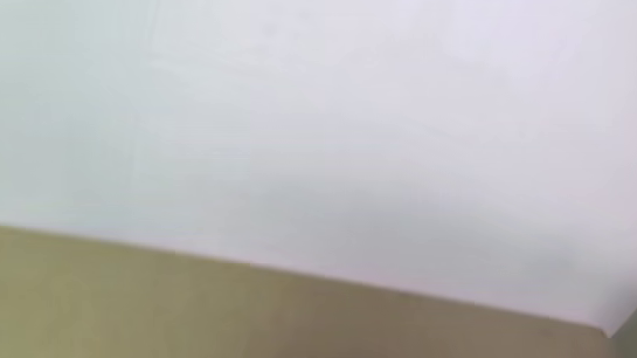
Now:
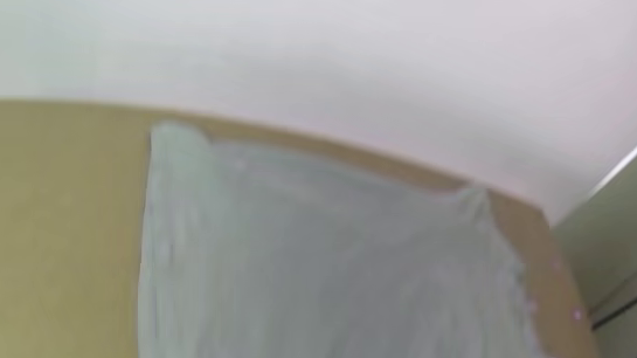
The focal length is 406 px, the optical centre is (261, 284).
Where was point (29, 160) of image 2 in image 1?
[51, 318]
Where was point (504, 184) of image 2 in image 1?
[568, 310]
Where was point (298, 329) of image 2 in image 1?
out of view
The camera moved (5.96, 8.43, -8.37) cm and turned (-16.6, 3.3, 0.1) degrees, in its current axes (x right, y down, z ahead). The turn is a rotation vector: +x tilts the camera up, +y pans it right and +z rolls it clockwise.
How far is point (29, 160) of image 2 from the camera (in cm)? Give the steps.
Same point in image 1: (51, 318)
Lens distortion: too large to triangulate
Estimated depth ≈ 41.9 cm
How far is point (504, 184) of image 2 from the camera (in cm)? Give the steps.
Same point in image 1: (568, 310)
Lens distortion: too large to triangulate
Estimated depth ≈ 79.9 cm
